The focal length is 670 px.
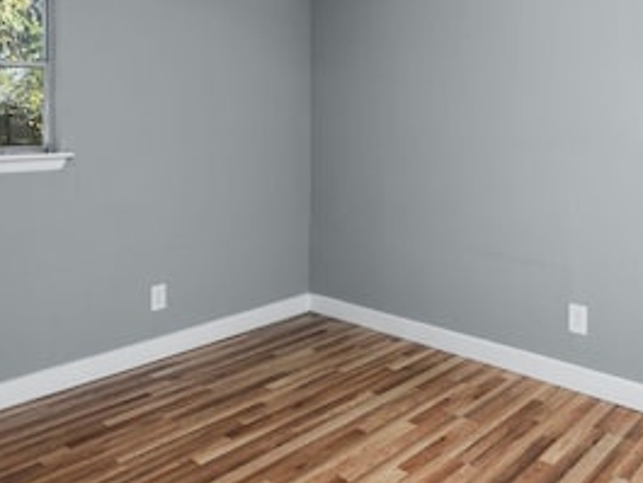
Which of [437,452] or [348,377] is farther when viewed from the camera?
[348,377]

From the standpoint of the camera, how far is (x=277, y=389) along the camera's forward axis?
11.8 feet

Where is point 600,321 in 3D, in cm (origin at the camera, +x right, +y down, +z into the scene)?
(139, 38, 333)

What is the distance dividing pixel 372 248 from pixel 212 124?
1297mm

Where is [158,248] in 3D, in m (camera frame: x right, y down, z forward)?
(-0.92, 0.01, 3.98)

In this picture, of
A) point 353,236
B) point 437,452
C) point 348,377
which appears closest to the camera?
point 437,452

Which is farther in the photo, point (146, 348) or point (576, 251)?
point (146, 348)

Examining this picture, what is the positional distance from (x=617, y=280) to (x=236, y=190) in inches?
91.4

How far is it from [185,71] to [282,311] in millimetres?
1754

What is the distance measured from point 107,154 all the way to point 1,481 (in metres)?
1.61

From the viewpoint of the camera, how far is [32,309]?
3527 millimetres

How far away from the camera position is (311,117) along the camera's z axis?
4.67 m

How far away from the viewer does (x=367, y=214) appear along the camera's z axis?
441cm

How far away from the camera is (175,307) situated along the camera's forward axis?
4116 millimetres

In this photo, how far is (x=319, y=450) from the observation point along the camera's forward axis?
9.87 ft

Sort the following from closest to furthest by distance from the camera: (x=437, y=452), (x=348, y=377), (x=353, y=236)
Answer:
(x=437, y=452), (x=348, y=377), (x=353, y=236)

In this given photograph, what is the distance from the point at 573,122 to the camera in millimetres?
3259

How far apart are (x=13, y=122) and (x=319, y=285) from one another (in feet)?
7.43

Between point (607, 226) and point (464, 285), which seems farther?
point (464, 285)

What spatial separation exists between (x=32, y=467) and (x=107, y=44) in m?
2.04

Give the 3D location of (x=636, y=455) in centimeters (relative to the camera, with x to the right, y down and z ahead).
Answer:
(132, 86, 287)

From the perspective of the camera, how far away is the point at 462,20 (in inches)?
144

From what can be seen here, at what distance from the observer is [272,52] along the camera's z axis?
4.36 m
